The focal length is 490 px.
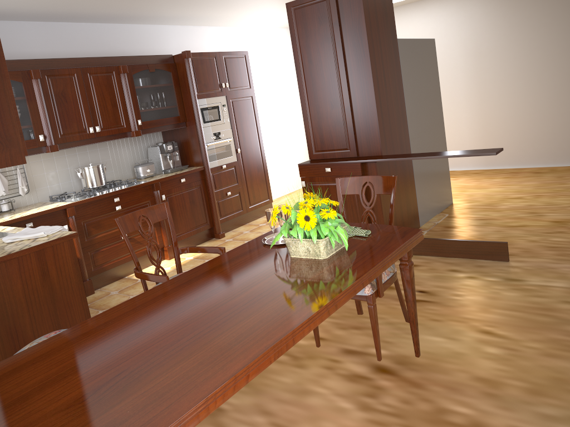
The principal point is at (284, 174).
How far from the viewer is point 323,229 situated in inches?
72.8

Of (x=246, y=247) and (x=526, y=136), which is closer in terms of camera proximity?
(x=246, y=247)

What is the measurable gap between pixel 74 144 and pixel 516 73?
17.7 feet

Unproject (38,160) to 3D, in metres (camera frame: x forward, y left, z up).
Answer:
(4.52, 2.27, 0.13)

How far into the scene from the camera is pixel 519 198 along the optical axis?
5.10 m

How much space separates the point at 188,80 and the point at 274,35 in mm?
2553

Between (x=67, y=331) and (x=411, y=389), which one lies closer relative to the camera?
(x=67, y=331)

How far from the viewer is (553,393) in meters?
2.06

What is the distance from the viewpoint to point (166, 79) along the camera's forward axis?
5132mm

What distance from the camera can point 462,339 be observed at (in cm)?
259

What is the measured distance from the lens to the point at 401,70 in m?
4.42

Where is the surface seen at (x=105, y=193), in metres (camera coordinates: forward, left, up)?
(4.35, 1.59, -0.17)

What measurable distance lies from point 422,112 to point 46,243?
3482 millimetres

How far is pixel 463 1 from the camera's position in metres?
6.59

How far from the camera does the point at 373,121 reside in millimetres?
4060

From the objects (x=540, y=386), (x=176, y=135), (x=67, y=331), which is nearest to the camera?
(x=67, y=331)

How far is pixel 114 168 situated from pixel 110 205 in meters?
0.80

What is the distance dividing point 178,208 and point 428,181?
2.52 meters

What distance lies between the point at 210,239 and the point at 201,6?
247 centimetres

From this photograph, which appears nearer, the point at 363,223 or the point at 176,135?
the point at 363,223

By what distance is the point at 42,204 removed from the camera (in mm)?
4326

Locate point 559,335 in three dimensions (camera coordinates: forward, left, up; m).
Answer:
(2.48, -1.38, -0.82)

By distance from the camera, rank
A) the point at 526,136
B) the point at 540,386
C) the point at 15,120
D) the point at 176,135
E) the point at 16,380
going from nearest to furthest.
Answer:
the point at 16,380, the point at 540,386, the point at 15,120, the point at 176,135, the point at 526,136
